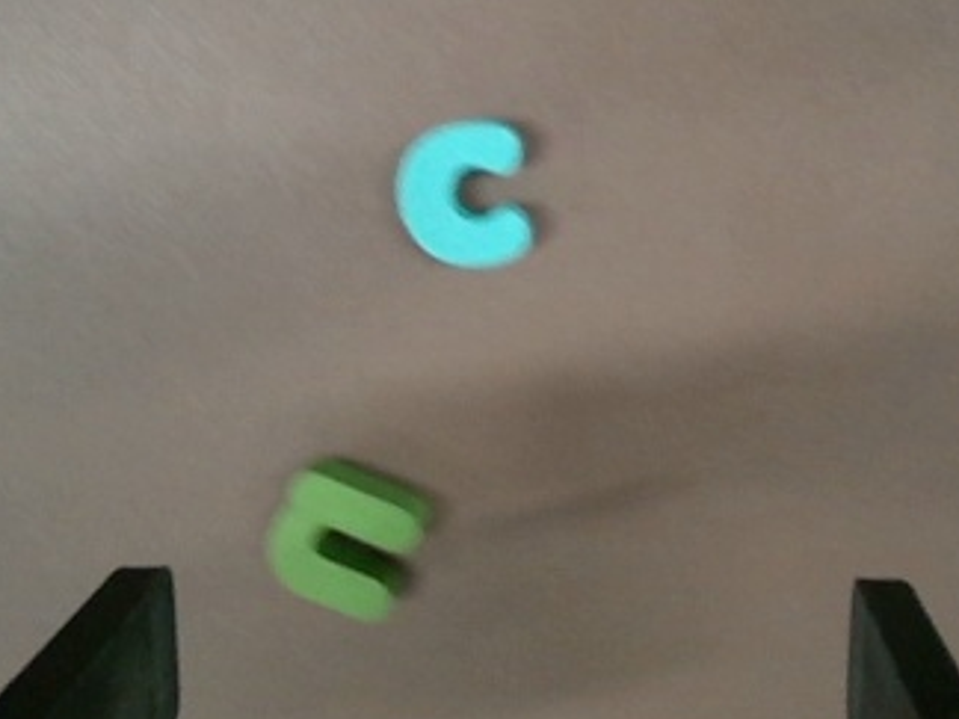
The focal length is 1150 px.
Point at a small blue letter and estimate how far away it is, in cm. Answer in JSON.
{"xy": [469, 238], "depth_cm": 19.7}
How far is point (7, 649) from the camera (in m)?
0.220
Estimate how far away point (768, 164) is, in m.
0.201
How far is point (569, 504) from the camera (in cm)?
21.1
